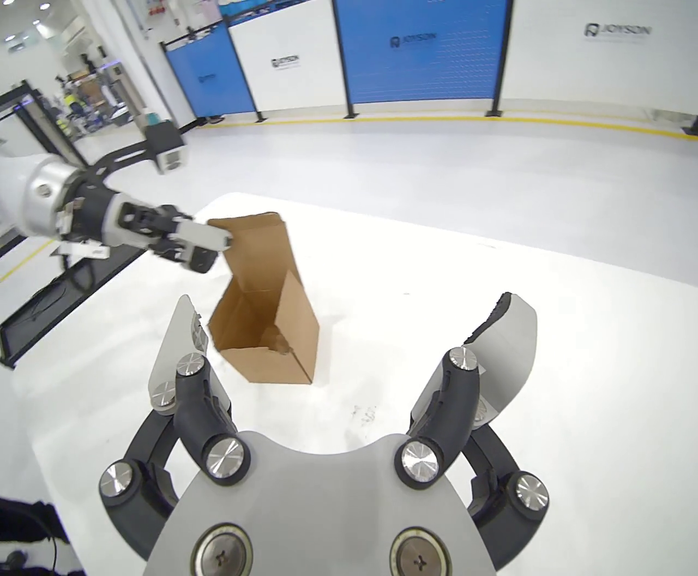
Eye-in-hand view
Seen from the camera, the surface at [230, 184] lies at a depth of 230.7 cm.
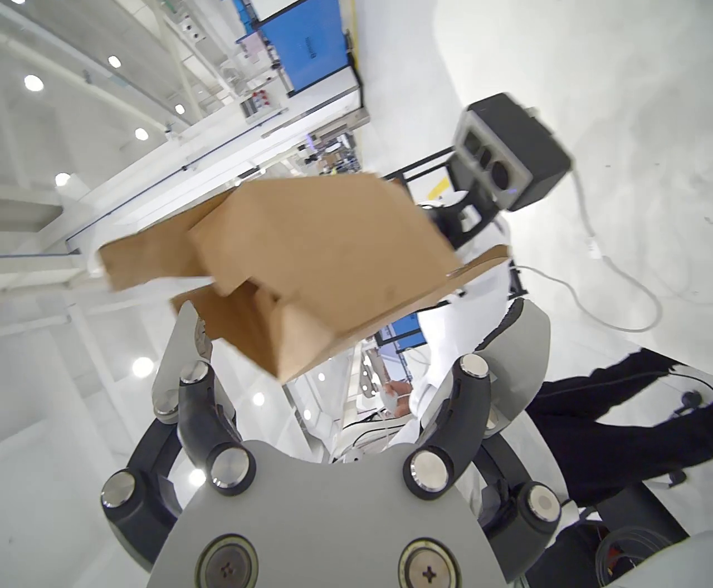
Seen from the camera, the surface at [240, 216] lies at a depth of 11.5 cm.
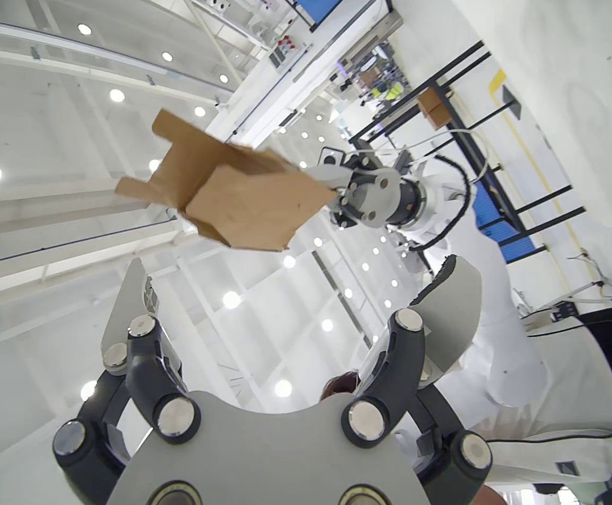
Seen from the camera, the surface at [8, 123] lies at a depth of 252.7 cm.
